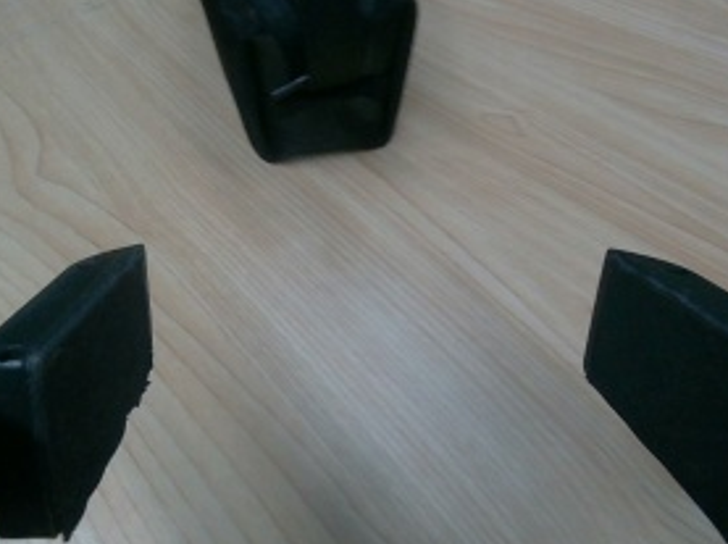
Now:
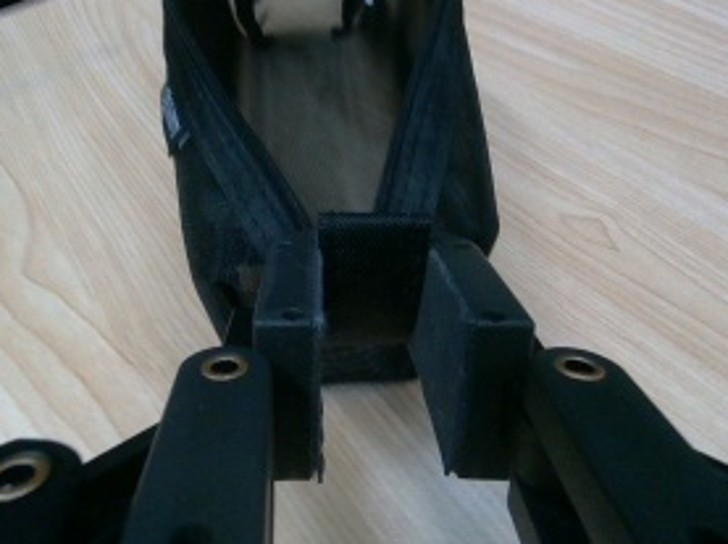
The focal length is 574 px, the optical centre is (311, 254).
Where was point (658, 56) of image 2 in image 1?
out of view
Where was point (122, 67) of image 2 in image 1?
[108, 18]
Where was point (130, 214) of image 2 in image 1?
[125, 128]
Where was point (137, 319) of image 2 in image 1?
[138, 201]
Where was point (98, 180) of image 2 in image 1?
[95, 104]
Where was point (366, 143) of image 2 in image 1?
hidden
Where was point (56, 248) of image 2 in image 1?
[64, 155]
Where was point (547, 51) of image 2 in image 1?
out of view
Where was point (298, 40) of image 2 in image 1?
out of view
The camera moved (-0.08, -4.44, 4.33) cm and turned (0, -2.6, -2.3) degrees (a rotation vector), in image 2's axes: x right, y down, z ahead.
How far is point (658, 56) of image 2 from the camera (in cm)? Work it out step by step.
In image 1: out of view, so can't triangulate
Estimated depth: about 26.1 cm
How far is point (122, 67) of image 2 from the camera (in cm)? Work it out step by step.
In image 1: (108, 18)
Lens distortion: small
Without the rotation = (108, 18) rotated by (0, 2.6, 2.3) degrees = (146, 14)
Parallax in y = 14 - 67 = -53 px
Pixels from centre = 14 - 254 = -240 px
Depth = (focal length * move down - pixels from centre * move ahead) / parallax = (574 * (-4.44) - (-240) * 4.33) / (-53) = (-2548.56 - (-1039.2)) / (-53) = -1509.36 / (-53) = 28.5 cm
